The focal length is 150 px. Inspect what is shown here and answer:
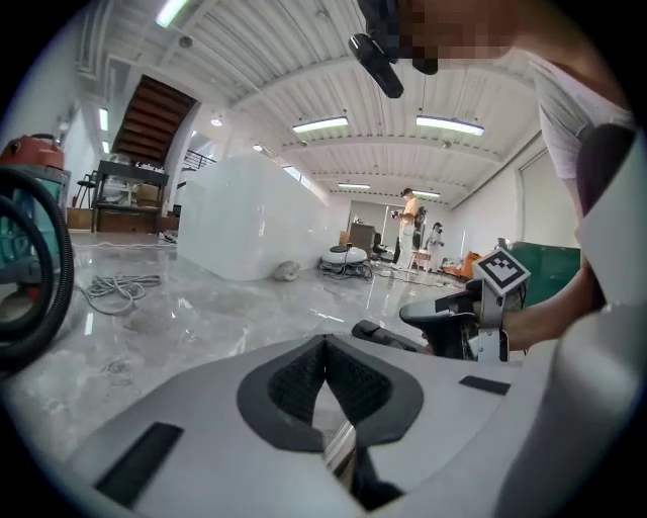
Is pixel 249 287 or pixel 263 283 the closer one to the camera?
pixel 249 287

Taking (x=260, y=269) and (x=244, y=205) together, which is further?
(x=260, y=269)

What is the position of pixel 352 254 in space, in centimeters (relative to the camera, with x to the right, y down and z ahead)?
(26.5, -8.3, 128.9)

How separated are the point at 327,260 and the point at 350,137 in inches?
136.68

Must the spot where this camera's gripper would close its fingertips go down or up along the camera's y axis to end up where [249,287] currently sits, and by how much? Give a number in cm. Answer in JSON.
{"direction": "down", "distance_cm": 4.2}

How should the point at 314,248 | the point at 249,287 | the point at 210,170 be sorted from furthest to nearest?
the point at 314,248, the point at 210,170, the point at 249,287

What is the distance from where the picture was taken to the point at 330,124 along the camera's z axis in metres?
2.34

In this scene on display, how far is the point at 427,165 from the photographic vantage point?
3248 mm

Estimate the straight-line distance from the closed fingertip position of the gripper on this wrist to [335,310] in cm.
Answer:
44.0

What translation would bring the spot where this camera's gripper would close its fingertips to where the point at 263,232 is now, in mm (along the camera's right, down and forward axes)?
(-274, -201, 561)

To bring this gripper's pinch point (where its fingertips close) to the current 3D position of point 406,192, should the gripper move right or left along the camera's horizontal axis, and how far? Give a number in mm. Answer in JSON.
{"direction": "right", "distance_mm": 1745}

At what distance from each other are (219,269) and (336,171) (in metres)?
5.46

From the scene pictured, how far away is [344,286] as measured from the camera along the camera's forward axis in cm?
87.4

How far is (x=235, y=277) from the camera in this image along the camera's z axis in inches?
24.66

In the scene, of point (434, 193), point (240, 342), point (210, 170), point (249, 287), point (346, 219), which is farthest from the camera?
point (346, 219)

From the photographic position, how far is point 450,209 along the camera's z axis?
4738 mm

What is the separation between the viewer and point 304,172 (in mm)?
4919

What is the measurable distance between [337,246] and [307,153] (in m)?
4.14

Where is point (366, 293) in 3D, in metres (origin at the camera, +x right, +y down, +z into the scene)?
(0.245, 0.162, 0.803)

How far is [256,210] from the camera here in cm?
60.8

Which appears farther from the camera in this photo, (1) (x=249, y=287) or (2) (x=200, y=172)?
(2) (x=200, y=172)

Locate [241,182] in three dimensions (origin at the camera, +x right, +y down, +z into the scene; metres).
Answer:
(-0.347, -0.354, 0.573)

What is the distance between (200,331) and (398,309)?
719 mm

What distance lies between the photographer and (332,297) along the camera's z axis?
0.66 meters

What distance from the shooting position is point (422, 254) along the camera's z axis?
9.974 feet

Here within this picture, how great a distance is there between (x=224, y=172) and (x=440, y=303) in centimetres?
91.3

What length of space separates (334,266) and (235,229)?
835mm
